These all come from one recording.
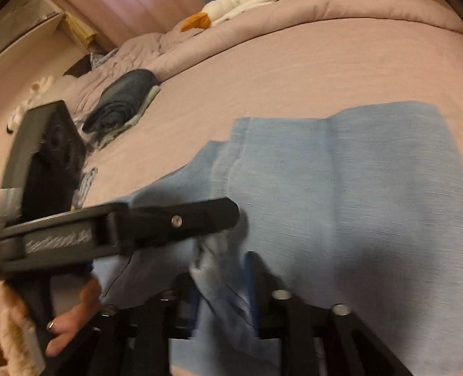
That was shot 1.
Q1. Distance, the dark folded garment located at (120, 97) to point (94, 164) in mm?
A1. The Euclidean distance from the dark folded garment located at (120, 97) to point (94, 164) measures 222 mm.

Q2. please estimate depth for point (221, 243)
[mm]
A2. From the lens, point (221, 243) is about 118 mm away.

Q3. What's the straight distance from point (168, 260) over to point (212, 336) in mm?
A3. The distance from point (168, 260) to point (212, 336) is 78 mm.

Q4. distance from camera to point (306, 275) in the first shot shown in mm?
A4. The distance from the camera to point (306, 275) in the first shot shown is 103 mm.

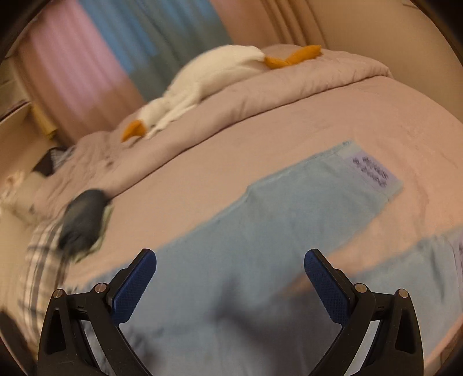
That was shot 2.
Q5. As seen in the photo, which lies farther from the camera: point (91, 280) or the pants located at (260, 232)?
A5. Seen from the camera, of point (91, 280) and the pants located at (260, 232) the further one is point (91, 280).

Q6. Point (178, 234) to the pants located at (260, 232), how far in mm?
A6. As the crow flies, point (178, 234) to the pants located at (260, 232) is 163 mm.

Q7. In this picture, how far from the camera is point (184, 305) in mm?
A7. In this image, the depth of point (184, 305) is roughly 233 mm.

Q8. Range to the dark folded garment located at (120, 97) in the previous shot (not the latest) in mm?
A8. The dark folded garment located at (120, 97) in the previous shot (not the latest) sits 438 mm from the camera.

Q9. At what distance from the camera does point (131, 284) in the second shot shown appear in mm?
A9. The depth of point (131, 284) in the second shot shown is 74 mm.

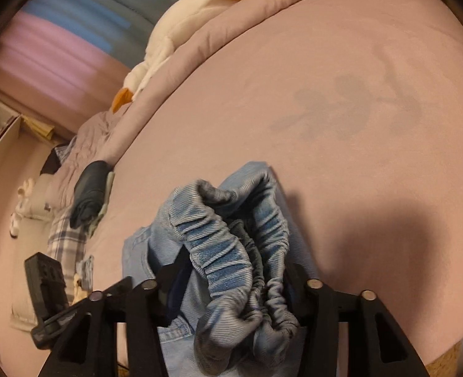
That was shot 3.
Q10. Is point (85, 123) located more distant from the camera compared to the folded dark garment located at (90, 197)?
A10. Yes

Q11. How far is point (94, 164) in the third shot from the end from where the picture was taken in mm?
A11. The camera depth at point (94, 164) in the third shot from the end is 510 mm.

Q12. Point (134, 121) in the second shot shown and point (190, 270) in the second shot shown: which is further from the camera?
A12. Comparing point (190, 270) in the second shot shown and point (134, 121) in the second shot shown, the more distant object is point (134, 121) in the second shot shown.

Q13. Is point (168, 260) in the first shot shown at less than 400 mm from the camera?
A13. Yes

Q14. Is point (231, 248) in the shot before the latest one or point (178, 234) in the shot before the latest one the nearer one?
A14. Comparing point (231, 248) in the shot before the latest one with point (178, 234) in the shot before the latest one, the nearer to the camera is point (231, 248) in the shot before the latest one.

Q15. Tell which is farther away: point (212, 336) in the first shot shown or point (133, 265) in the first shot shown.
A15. Of the pair point (212, 336) in the first shot shown and point (133, 265) in the first shot shown, the one farther out is point (133, 265) in the first shot shown.

